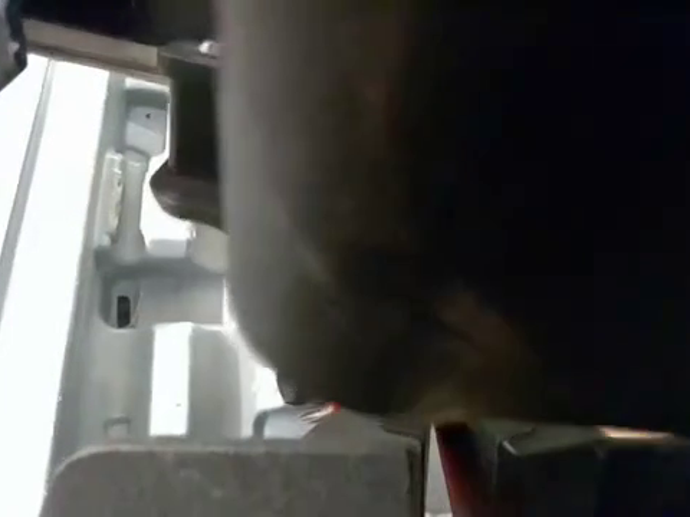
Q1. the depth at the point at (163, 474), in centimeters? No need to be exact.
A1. about 4 centimeters

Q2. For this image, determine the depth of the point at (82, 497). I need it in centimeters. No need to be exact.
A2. about 4 centimeters

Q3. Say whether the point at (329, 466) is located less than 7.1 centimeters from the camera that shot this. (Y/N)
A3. Y

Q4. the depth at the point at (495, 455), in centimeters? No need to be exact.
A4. about 6 centimeters

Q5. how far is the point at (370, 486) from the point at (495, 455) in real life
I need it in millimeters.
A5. about 33 millimeters

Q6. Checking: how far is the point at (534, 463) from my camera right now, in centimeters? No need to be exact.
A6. about 5 centimeters

